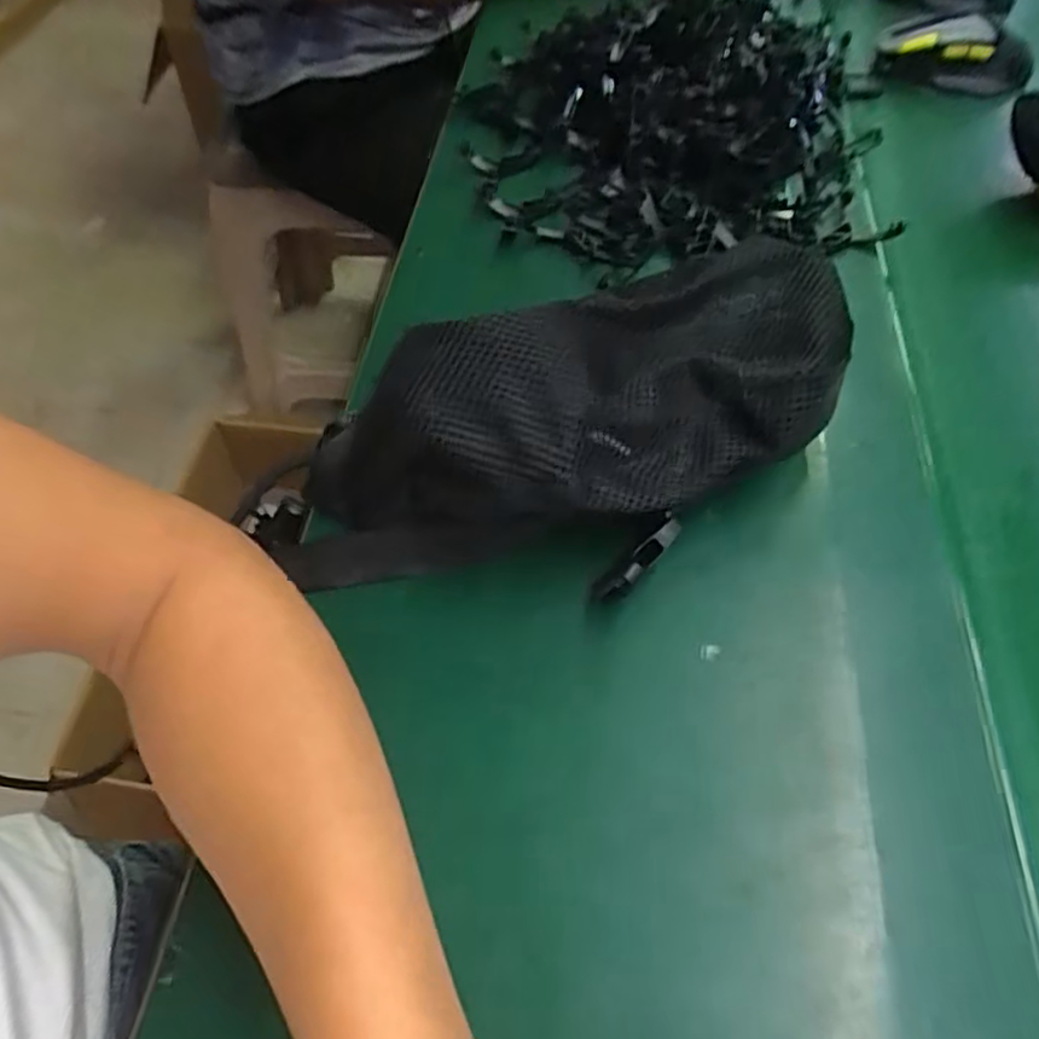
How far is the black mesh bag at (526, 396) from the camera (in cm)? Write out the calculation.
Edge pixels: (306, 486), (850, 345)
Physical size ≈ 25.1 cm
Apparent size = √((850 - 306)² + (486 - 345)²) = 562 px
Focal length ≈ 760 px
Distance = focal length × physical size / apparent size = 760 × 25.1 / 562 = 33.9 cm
